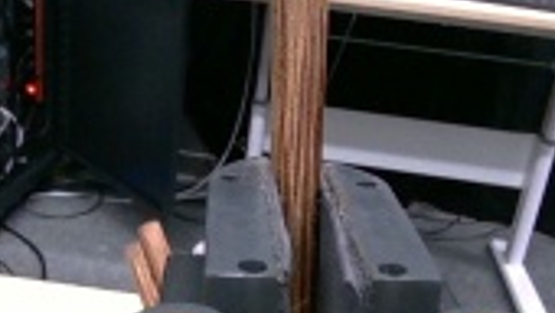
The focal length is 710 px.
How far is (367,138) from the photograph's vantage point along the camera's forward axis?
1.88 m

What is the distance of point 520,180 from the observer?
1875 mm

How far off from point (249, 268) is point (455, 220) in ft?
7.18

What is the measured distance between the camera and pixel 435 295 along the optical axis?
0.255ft

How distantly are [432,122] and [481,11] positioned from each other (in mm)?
520

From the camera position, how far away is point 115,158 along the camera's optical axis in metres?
1.88

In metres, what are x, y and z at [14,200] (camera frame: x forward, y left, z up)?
(1.870, 0.710, -0.119)

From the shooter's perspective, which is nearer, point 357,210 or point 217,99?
point 357,210

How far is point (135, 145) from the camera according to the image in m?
1.80

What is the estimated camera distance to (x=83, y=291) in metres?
0.53

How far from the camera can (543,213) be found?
2.13 metres

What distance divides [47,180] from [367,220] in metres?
2.10

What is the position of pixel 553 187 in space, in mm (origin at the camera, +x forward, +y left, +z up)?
(2103, -795, -93)

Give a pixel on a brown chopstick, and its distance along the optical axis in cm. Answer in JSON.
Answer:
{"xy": [295, 135], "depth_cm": 10.0}

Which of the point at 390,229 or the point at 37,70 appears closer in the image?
the point at 390,229

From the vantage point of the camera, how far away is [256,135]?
1.85 metres

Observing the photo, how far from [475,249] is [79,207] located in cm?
113.0
